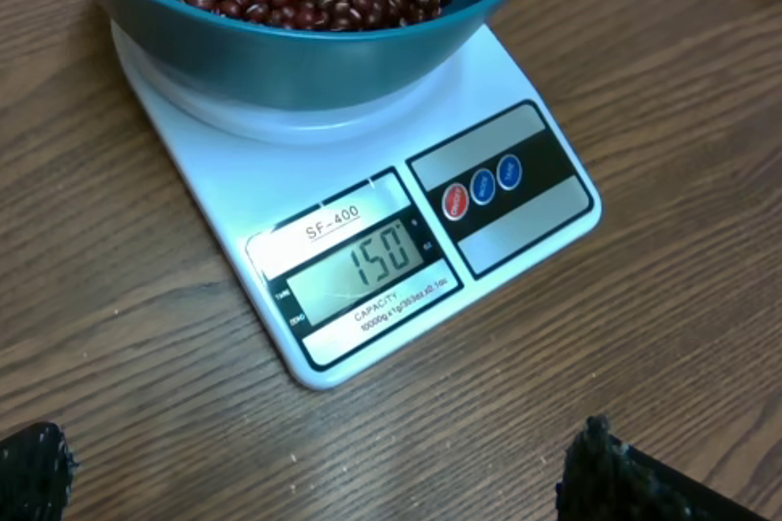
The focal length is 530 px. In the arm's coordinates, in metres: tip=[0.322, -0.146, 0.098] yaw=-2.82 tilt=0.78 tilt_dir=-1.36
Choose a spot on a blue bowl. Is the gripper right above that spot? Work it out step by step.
Blue bowl: pixel (271, 66)
Spot straight below the gripper: (291, 447)
Offset right in the picture ≈ -0.014 m
Offset up in the picture ≈ 0.098 m
Picture right, in the arm's axes = (cos(yaw), sin(yaw)) = (cos(-2.82), sin(-2.82)) = (-0.949, -0.316)
Picture up, in the arm's axes = (-sin(yaw), cos(yaw)) = (0.316, -0.949)
Move = offset right × picture right + offset up × picture up = -0.014 × (-0.949, -0.316) + 0.098 × (0.316, -0.949) = (0.044, -0.089) m
Goal = tip + move = (0.322, -0.146) + (0.044, -0.089) = (0.366, -0.235) m
Length of the move = √(0.044² + (-0.089)²) = 0.099 m
Lined up (within 0.02 m)? 0.099 ≥ 0.02, so no
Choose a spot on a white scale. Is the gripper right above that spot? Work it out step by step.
White scale: pixel (382, 204)
Spot straight below the gripper: (291, 447)
Offset right in the picture ≈ 0.032 m
Offset up in the picture ≈ 0.092 m
Picture right, in the arm's axes = (cos(yaw), sin(yaw)) = (cos(-2.82), sin(-2.82)) = (-0.949, -0.316)
Picture up, in the arm's axes = (-sin(yaw), cos(yaw)) = (0.316, -0.949)
Move = offset right × picture right + offset up × picture up = 0.032 × (-0.949, -0.316) + 0.092 × (0.316, -0.949) = (-0.001, -0.097) m
Goal = tip + move = (0.322, -0.146) + (-0.001, -0.097) = (0.321, -0.243) m
Length of the move = √((-0.001)² + (-0.097)²) = 0.097 m
Lined up (within 0.02 m)? 0.097 ≥ 0.02, so no
